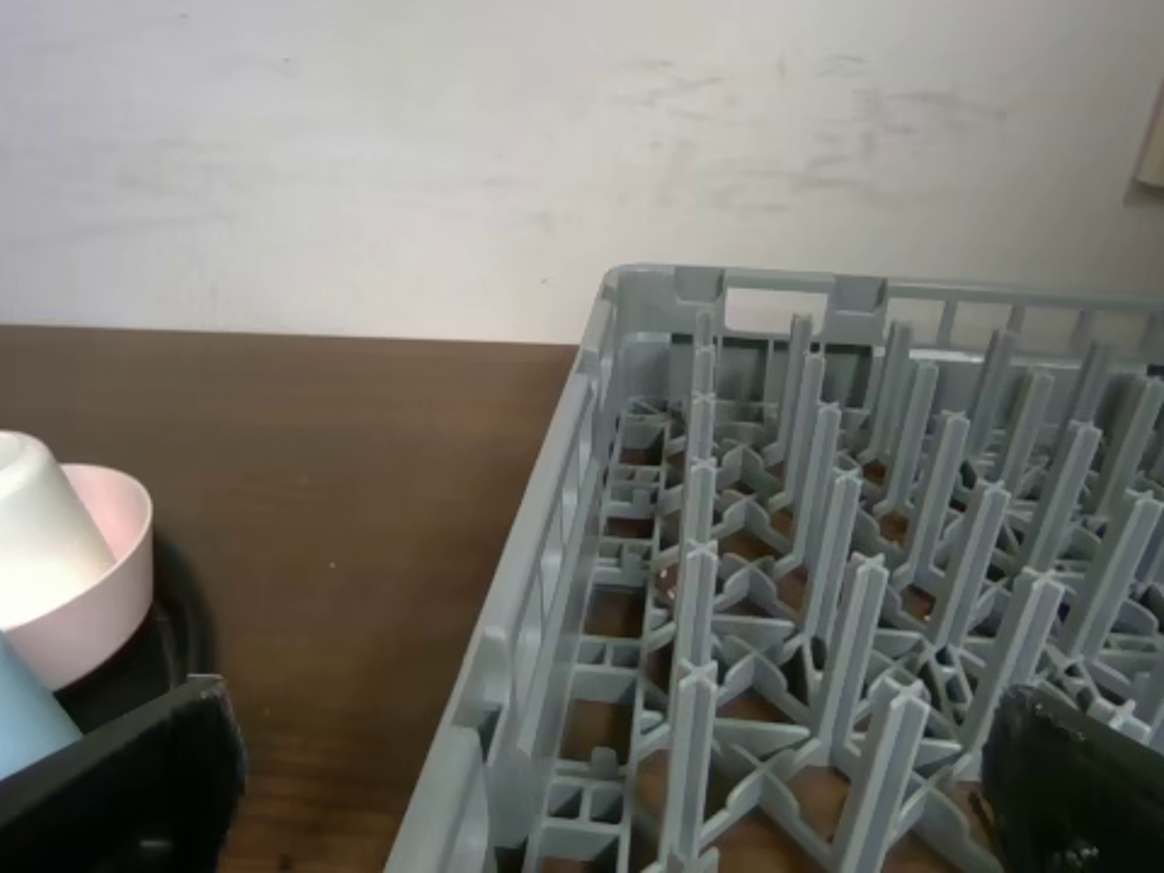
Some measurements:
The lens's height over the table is 25 cm.
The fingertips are 17 cm off the table.
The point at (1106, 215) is 12 cm above the table.
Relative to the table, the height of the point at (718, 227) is 10 cm.
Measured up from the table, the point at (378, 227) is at 9 cm.
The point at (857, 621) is 7 cm above the table.
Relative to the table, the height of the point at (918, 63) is 21 cm.
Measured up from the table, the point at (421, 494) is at 0 cm.
